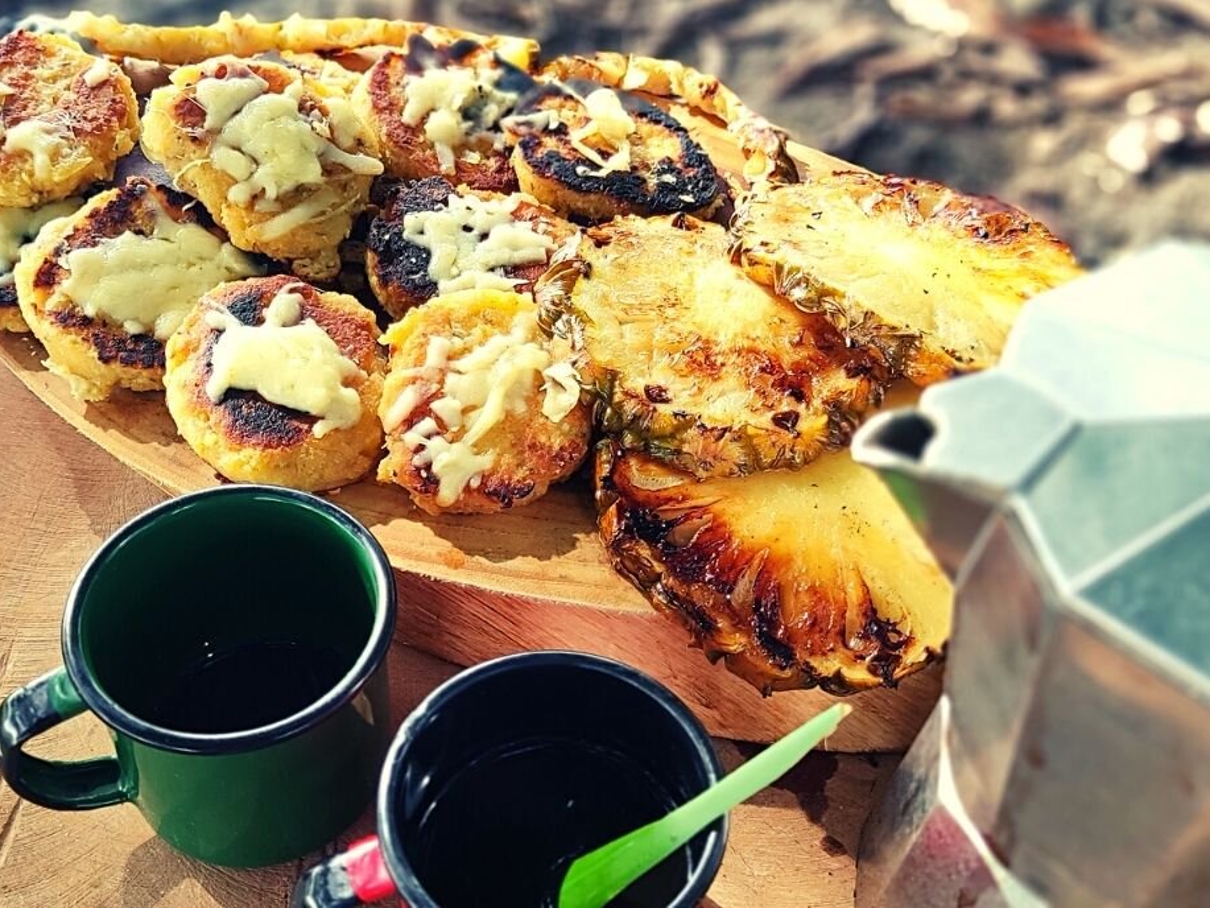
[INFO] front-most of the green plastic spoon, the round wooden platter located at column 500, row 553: The green plastic spoon.
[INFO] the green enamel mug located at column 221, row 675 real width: 9.1 centimeters.
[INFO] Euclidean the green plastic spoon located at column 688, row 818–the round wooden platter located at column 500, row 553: 12.6 centimeters.
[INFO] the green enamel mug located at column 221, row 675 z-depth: 48.0 centimeters.
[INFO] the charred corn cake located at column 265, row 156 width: 6.7 centimeters.
